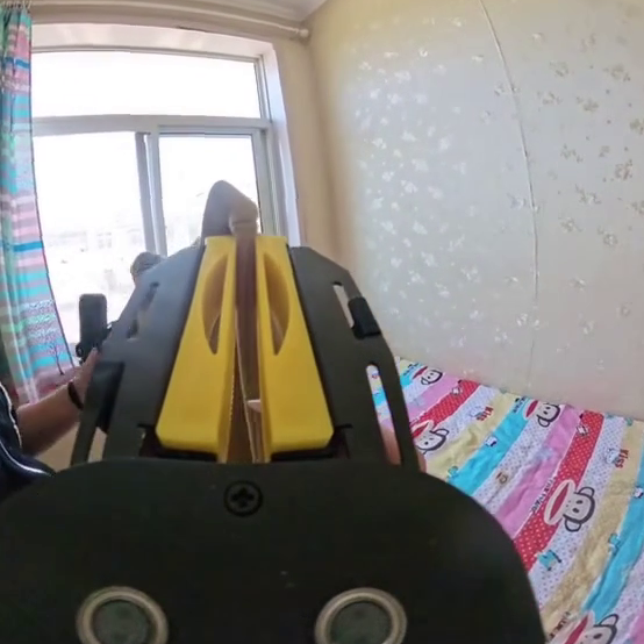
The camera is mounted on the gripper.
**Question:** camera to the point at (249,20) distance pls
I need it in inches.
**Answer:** It's 55.8 inches away.

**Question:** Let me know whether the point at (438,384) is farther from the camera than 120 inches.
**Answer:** No.

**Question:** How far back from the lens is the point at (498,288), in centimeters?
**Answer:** Roughly 137.7 centimeters.

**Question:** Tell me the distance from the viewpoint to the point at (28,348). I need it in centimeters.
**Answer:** It's roughly 114.6 centimeters from the lens.

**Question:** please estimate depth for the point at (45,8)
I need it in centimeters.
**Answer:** Around 70.5 centimeters.

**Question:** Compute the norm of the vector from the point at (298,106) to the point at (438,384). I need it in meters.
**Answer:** Approximately 1.829 meters.

